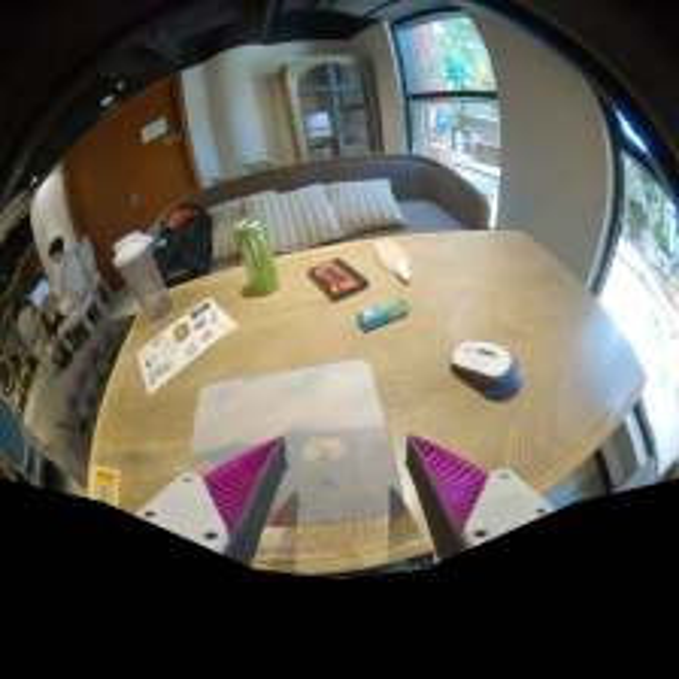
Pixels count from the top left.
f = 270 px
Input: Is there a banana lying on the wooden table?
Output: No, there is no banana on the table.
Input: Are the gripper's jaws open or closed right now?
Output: The gripper is open, with a clear gap between its two jaws.
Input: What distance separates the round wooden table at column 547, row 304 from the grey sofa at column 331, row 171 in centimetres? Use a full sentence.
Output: Between the round wooden table at column 547, row 304 and the grey sofa at column 331, row 171, the distance is 126.6 cm.
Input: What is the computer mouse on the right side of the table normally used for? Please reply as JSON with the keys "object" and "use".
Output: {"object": "computer mouse", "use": "moving a pointer and clicking on a computer screen"}
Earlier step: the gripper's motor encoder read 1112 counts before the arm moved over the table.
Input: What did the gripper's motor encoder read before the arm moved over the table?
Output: 1112 counts
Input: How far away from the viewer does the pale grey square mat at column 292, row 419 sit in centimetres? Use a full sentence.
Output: Measured from the camera, the pale grey square mat at column 292, row 419 is 29.7 cm away.
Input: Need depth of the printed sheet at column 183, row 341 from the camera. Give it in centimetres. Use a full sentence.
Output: By my estimate, the printed sheet at column 183, row 341 is 42.3 cm from the camera.
